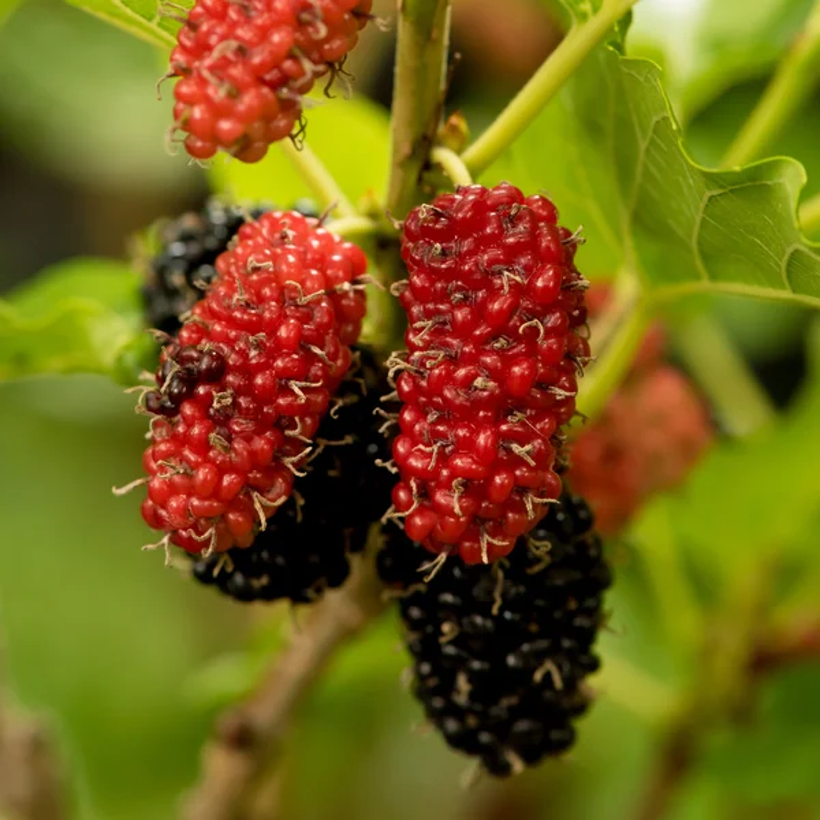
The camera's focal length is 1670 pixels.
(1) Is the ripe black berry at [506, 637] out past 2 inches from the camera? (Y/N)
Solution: Y
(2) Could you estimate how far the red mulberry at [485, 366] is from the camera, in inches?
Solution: 4.2
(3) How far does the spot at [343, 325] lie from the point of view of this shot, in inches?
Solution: 4.4
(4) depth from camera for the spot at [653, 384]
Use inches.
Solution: 6.7
